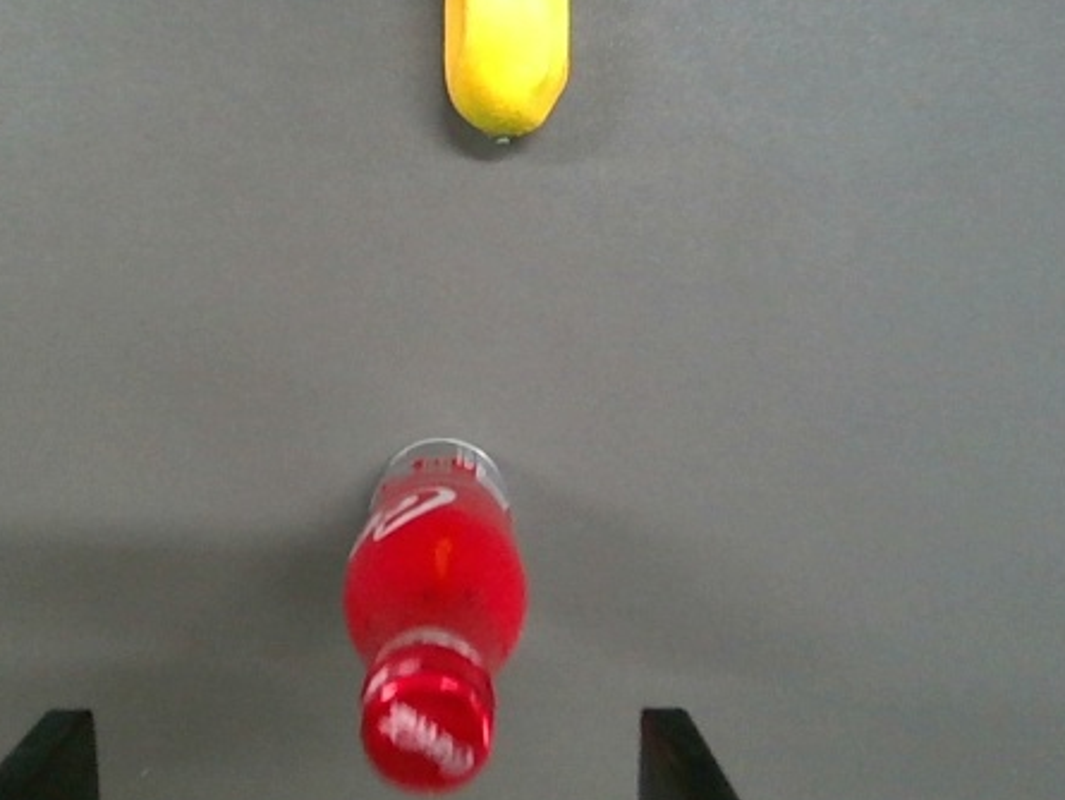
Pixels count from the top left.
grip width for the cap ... 25 millimetres
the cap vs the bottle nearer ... the cap
